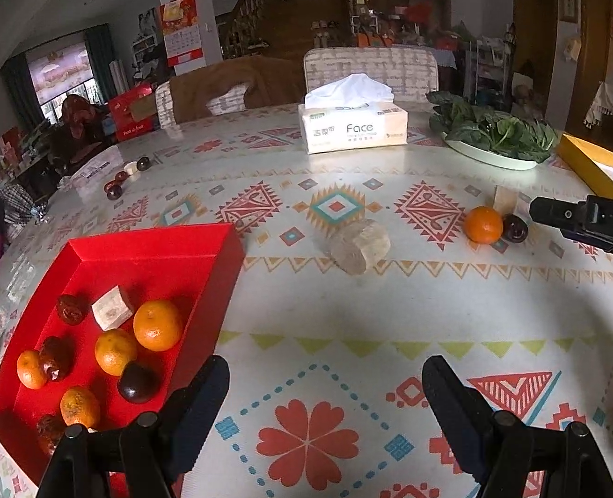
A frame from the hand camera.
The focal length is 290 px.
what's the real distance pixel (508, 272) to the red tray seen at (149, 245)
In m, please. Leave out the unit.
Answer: 0.317
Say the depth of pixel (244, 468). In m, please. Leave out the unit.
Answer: 0.120
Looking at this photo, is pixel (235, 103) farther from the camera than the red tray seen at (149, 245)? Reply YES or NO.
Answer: YES
